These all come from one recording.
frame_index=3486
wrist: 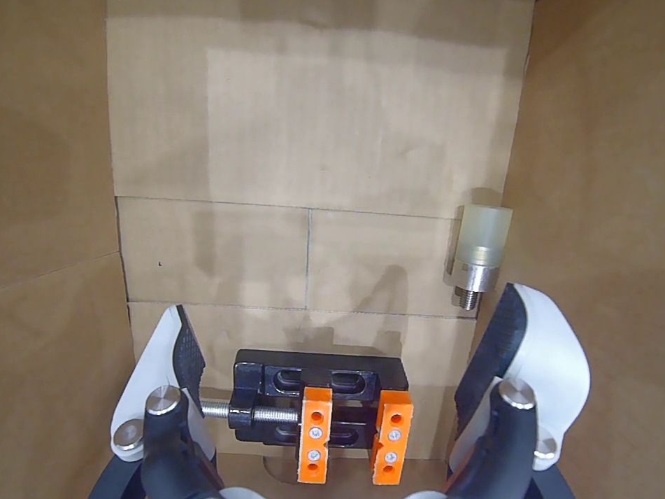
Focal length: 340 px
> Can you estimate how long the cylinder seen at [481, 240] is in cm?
6.0 cm.
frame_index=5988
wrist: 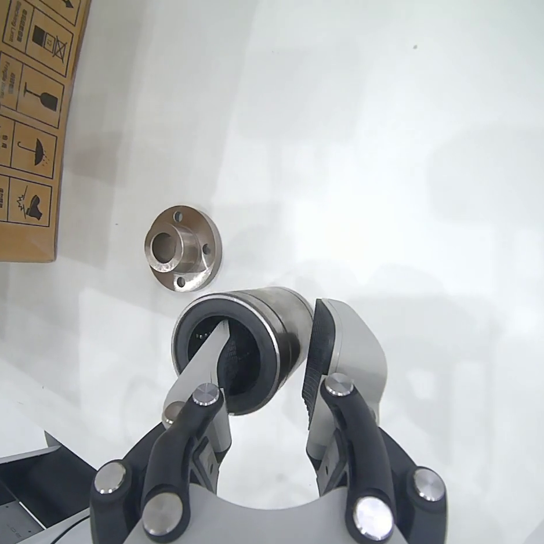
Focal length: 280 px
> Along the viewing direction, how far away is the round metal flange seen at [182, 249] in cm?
16.9 cm.
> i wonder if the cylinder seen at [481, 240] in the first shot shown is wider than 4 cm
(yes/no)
No.
